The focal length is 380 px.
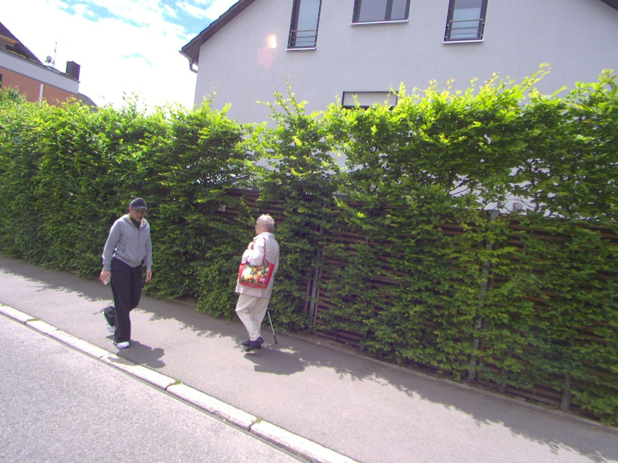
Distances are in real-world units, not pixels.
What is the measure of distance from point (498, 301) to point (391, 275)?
1.17m

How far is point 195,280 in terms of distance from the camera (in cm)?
628

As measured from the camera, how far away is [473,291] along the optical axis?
4041 mm

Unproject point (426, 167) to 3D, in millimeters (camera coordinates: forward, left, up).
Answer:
(4241, -1296, 679)

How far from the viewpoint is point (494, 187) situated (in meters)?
3.95

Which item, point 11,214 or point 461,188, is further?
point 11,214

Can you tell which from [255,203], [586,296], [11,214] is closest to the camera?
[586,296]

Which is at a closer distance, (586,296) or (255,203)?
(586,296)

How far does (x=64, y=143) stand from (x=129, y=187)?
2.06m

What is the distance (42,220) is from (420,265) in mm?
7868

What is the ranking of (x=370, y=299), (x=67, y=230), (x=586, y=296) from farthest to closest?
(x=67, y=230) > (x=370, y=299) > (x=586, y=296)

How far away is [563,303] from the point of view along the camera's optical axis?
12.4 feet

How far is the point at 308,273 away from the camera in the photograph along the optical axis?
5405 millimetres

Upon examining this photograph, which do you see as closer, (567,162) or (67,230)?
(567,162)

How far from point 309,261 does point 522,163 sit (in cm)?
274

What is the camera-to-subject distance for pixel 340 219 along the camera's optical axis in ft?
16.2

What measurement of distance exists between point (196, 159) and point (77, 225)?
127 inches

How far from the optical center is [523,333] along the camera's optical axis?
402cm

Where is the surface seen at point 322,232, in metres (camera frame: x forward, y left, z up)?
(5.35, -0.19, -0.01)

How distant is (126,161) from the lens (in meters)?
6.55

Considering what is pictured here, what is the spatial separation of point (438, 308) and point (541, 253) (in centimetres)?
116

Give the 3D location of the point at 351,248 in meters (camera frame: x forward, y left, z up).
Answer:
(5.08, -0.56, -0.22)

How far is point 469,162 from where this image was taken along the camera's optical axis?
4.00 metres
